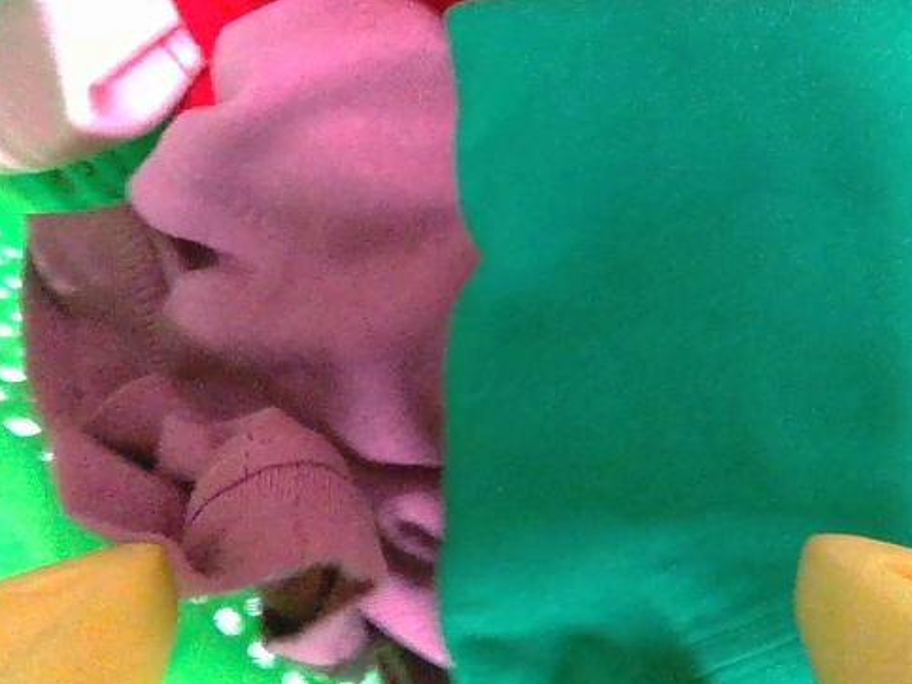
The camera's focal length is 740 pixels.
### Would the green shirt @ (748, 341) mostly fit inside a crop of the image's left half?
No

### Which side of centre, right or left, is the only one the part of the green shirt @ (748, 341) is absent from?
Left

